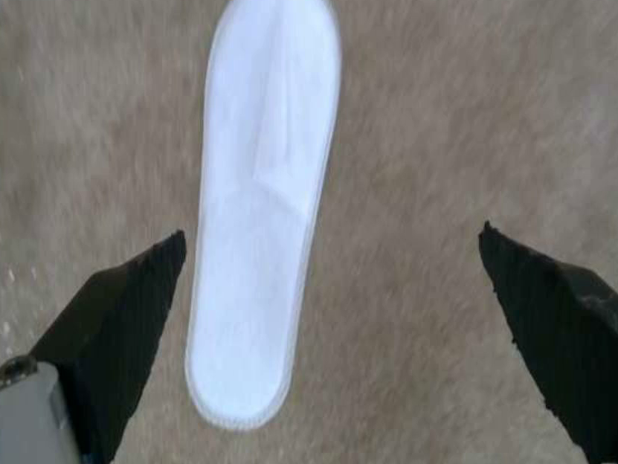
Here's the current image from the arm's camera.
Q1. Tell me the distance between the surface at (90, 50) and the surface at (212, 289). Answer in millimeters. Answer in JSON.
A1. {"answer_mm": 206}

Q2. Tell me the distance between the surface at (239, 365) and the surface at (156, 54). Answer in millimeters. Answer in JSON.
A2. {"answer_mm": 215}

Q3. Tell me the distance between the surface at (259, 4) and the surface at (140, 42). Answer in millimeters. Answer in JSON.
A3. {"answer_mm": 112}

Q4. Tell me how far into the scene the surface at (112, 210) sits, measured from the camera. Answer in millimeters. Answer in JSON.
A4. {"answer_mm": 307}

